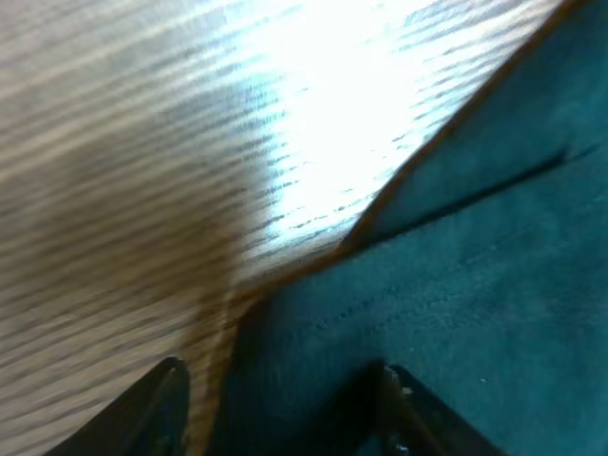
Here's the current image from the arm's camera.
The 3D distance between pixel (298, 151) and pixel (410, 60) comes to 41 mm.
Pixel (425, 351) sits 123 mm from the camera.
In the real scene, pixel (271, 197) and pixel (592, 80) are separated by 93 mm, point to point.
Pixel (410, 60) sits 124 mm from the camera.
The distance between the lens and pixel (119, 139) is 116 mm.
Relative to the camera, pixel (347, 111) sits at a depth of 123 mm.
